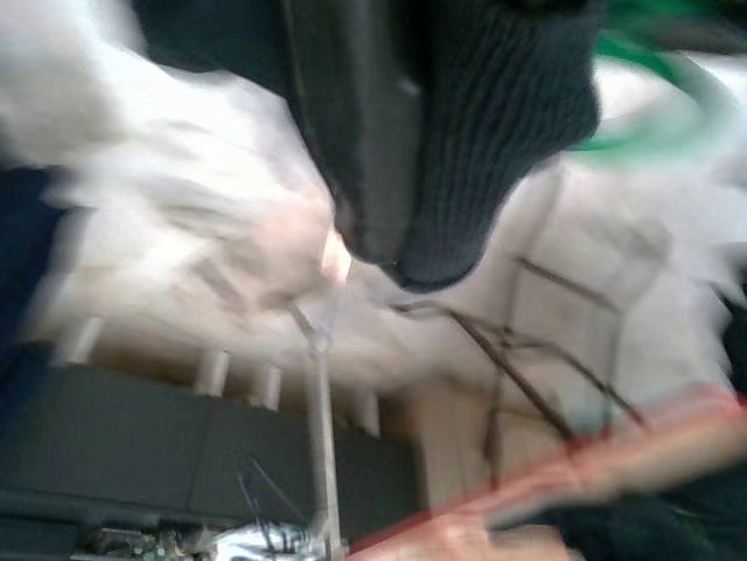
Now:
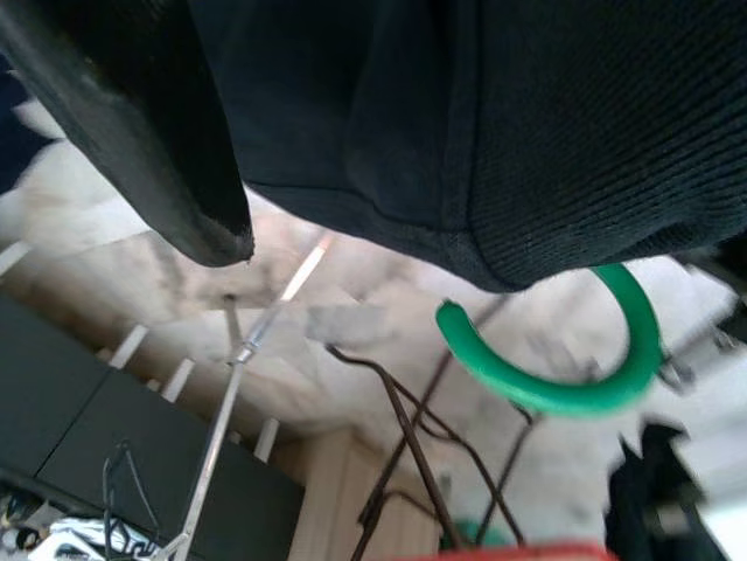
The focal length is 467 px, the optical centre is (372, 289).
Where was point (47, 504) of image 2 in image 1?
[206, 529]
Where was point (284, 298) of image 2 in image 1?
[339, 280]
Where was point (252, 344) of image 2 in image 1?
[327, 332]
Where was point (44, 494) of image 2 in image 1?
[201, 522]
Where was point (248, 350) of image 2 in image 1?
[324, 339]
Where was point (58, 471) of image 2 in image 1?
[204, 499]
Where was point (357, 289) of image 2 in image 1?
hidden
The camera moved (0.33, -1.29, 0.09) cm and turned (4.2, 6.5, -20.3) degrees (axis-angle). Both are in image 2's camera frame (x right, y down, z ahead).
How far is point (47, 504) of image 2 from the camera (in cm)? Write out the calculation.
In image 1: (206, 529)
Lens distortion: small
With the camera's turn undone = (206, 529) rotated by (-4.2, -6.5, 20.3) degrees = (48, 499)
Parallax in y = 499 - 504 = -5 px, too small to triangulate
Depth ≈ 108.0 cm
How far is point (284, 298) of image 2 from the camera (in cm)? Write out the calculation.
In image 1: (339, 280)
Lens distortion: small
With the camera's turn undone = (339, 280) rotated by (-4.2, -6.5, 20.3) degrees = (285, 293)
Parallax in y = 293 - 298 = -5 px, too small to triangulate
Depth ≈ 101.5 cm
